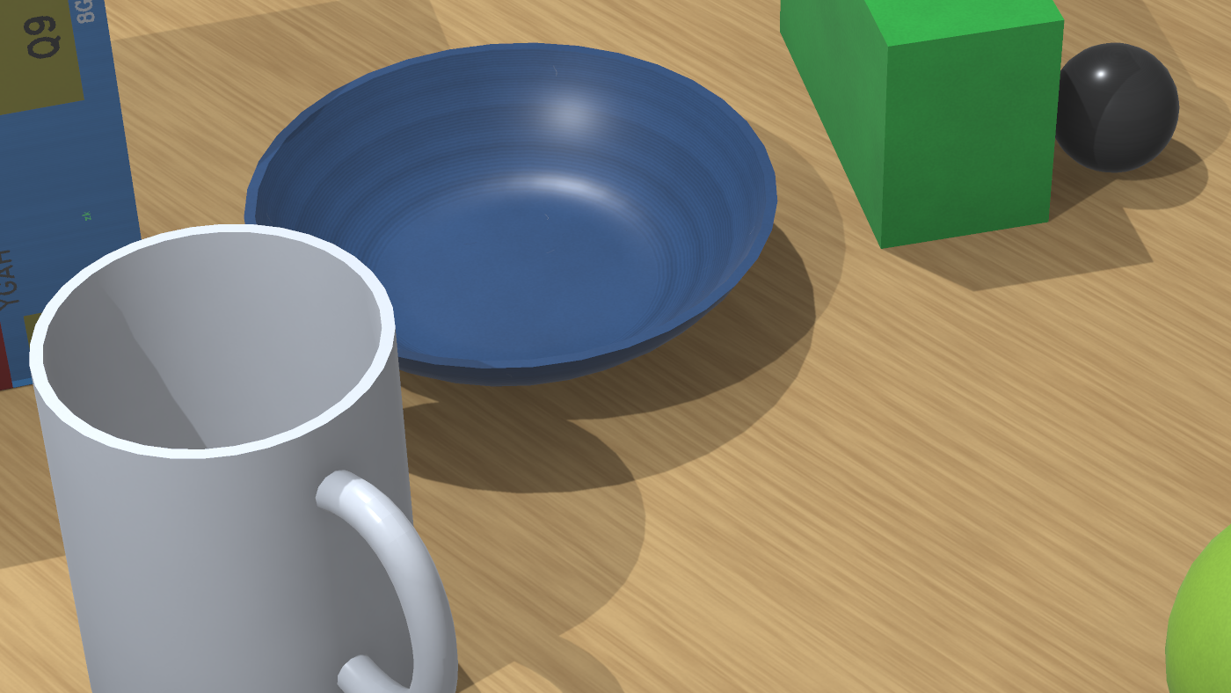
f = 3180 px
<question>Who's closer to the camera, the mug near [246, 519] or the bowl near [527, 204]?
a. the bowl
b. the mug</question>
<answer>b.</answer>
<question>At what distance from the camera does the ball near [1115, 107] appear?
a. 1.400 meters
b. 2.207 meters
c. 0.888 meters
d. 0.564 meters</question>
<answer>c.</answer>
<question>Looking at this photo, what's the depth of point [645, 51]?
a. 2.100 meters
b. 0.967 meters</question>
<answer>b.</answer>
<question>Give the depth of the block near [935, 107] relative to the camera.
a. 0.862 meters
b. 1.839 meters
c. 3.922 meters
d. 8.367 meters</question>
<answer>a.</answer>
<question>Does point [164, 225] lie beyond 2 meters of the camera?
a. Yes
b. No</question>
<answer>b.</answer>
